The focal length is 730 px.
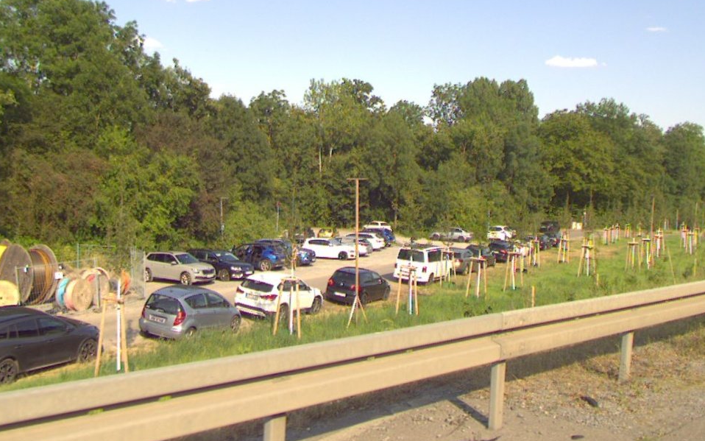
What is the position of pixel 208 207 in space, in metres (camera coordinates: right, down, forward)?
(-9.73, -0.83, 48.33)

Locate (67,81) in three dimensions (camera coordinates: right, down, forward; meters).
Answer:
(-18.90, -8.84, 46.40)

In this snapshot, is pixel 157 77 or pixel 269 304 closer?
pixel 269 304

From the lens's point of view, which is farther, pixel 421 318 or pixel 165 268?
pixel 165 268

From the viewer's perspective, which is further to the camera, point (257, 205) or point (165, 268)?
point (257, 205)

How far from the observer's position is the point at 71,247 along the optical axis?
37612 millimetres

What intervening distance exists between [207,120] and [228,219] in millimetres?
7924

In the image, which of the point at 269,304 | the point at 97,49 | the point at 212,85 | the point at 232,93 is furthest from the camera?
the point at 232,93

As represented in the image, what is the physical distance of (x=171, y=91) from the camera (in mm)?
57376

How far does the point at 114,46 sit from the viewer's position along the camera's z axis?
50.7 metres

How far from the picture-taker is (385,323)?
23643 millimetres

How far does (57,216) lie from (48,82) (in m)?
13.4

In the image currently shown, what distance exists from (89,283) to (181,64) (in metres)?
34.0

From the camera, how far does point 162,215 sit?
40.9 metres

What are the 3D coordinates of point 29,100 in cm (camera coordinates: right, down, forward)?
(-2007, -715, 4332)

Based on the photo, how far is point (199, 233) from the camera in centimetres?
4993

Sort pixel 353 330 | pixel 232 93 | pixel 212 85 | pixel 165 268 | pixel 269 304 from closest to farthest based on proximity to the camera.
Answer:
pixel 353 330 → pixel 269 304 → pixel 165 268 → pixel 212 85 → pixel 232 93

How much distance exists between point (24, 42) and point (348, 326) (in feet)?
113

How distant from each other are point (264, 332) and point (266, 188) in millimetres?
48733

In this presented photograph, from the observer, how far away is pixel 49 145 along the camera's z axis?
144ft

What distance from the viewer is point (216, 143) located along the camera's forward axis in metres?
54.0

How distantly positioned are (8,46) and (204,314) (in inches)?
1403

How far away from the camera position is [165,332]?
21.6 metres
